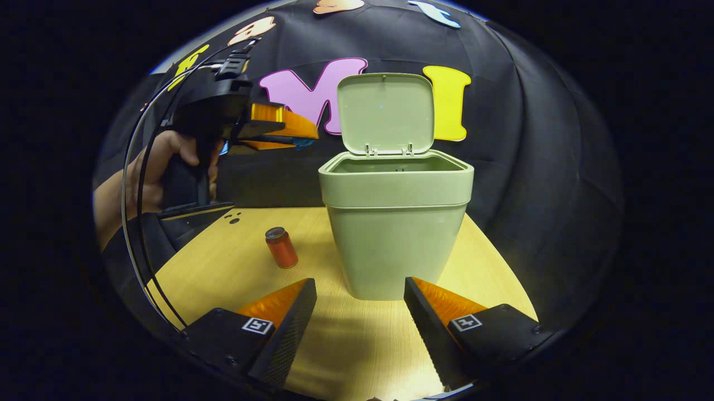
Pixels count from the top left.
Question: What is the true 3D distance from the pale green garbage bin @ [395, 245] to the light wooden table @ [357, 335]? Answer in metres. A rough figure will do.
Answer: About 0.22 m

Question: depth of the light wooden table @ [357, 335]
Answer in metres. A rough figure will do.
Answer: About 0.24 m

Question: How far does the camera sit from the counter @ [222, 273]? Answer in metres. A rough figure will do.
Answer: About 0.40 m

